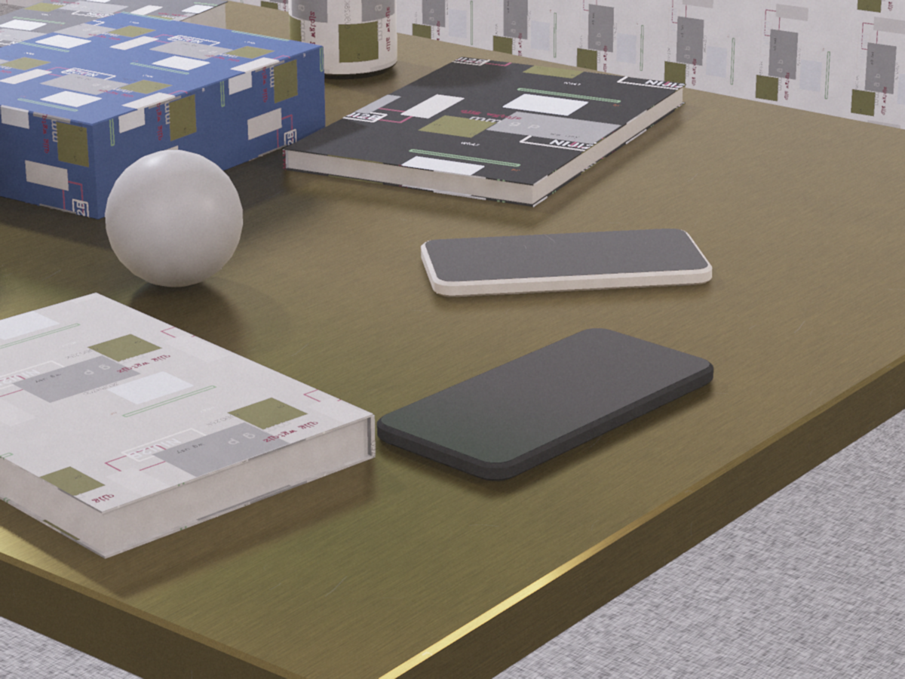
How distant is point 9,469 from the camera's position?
3.106 ft

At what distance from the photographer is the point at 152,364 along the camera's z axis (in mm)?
1038

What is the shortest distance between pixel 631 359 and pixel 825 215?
26.7cm

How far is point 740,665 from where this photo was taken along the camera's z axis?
2.504 m

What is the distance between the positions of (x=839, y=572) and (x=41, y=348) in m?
1.792

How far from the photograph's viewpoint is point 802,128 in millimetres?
1458

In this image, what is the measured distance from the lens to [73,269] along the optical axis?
1217mm

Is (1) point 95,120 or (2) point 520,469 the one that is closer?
(2) point 520,469

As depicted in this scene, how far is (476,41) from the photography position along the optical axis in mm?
4744

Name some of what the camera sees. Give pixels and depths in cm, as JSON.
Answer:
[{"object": "ball", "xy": [173, 218], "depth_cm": 115.0}, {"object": "box", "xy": [145, 103], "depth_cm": 131.1}]

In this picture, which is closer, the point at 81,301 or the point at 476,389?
the point at 476,389

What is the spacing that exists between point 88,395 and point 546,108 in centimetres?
52.7

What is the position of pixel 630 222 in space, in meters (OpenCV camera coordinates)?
(0.099, -0.065, 1.286)

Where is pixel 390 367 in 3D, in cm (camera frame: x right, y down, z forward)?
(-2.9, 1.3, 108.8)

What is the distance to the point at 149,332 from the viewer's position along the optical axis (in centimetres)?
107.6

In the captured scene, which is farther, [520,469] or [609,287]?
[609,287]

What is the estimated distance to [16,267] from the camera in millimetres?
1221

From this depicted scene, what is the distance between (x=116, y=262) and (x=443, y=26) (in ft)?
11.822
